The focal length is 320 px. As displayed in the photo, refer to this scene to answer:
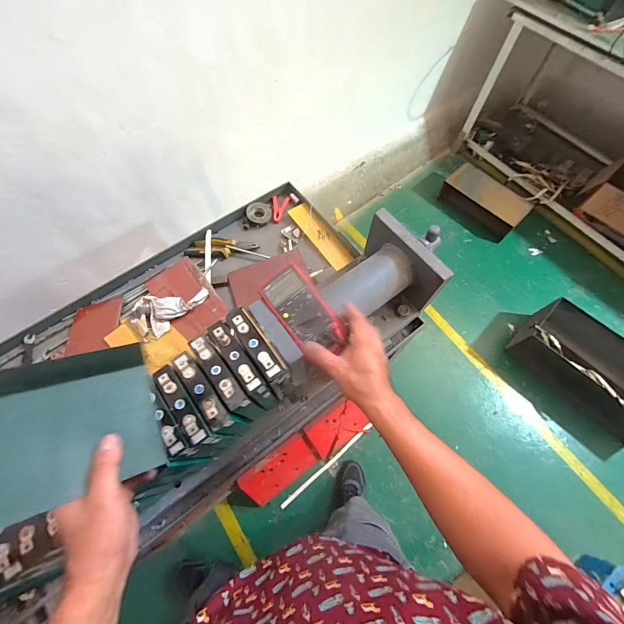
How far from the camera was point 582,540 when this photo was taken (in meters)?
1.360

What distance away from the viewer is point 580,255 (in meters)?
1.760

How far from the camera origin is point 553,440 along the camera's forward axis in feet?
4.682

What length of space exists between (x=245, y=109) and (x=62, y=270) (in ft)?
3.300

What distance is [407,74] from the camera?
1.590 m

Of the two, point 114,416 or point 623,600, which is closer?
point 114,416

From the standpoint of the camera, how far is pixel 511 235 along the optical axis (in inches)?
69.26

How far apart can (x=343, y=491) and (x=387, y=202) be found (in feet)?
4.913

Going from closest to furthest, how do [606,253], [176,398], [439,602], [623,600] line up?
1. [439,602]
2. [176,398]
3. [623,600]
4. [606,253]

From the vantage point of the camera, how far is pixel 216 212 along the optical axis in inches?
57.39

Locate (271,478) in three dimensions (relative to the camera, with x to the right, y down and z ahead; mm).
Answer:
(-160, 636, 1278)

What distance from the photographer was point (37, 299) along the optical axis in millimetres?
1343

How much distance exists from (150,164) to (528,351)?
1.712 metres

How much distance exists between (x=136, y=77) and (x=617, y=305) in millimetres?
2378

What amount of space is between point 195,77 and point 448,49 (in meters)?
1.315

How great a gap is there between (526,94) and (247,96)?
193.8 centimetres

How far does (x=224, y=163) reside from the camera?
135.1 cm

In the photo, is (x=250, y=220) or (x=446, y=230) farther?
(x=446, y=230)

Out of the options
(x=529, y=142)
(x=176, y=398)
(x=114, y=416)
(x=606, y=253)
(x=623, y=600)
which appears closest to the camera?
(x=114, y=416)

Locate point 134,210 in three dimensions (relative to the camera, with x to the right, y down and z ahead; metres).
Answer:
(-0.706, -0.405, 1.249)

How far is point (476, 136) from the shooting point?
1908 mm

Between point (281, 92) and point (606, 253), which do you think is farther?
point (606, 253)

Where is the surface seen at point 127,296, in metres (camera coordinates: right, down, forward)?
(-0.508, -0.046, 0.877)
